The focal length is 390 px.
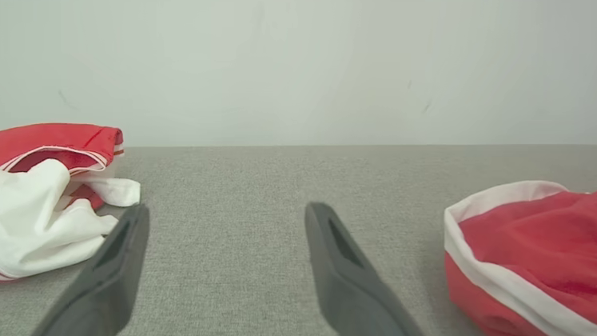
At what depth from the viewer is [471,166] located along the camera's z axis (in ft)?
1.481

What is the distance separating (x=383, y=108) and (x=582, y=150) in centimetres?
26.2

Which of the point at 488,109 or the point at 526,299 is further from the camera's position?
the point at 488,109

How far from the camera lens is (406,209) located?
35.4 cm

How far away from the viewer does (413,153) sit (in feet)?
1.566

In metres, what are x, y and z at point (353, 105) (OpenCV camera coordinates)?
(0.085, -0.100, 0.667)

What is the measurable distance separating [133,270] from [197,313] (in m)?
0.166

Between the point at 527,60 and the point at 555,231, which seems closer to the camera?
the point at 555,231

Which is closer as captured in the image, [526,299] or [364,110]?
[526,299]

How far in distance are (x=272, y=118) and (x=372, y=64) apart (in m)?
0.174

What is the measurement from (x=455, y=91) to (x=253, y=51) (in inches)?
12.73

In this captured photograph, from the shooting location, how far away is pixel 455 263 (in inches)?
9.50

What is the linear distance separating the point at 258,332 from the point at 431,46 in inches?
21.51

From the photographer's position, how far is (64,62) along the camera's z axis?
582 millimetres

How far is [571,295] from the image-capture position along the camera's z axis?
0.666 ft

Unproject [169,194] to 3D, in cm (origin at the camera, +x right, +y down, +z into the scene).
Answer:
(-12.3, 2.5, 36.0)

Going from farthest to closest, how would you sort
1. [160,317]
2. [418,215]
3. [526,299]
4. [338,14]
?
[338,14], [418,215], [160,317], [526,299]

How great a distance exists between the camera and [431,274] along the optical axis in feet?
0.931

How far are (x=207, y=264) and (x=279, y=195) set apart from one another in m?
0.110

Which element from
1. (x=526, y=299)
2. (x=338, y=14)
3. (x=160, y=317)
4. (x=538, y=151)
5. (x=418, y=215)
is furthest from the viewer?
(x=338, y=14)

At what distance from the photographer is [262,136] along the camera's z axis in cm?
66.4

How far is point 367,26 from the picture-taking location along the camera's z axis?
2.037ft

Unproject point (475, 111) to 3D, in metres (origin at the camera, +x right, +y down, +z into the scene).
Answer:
(0.278, -0.088, 0.695)
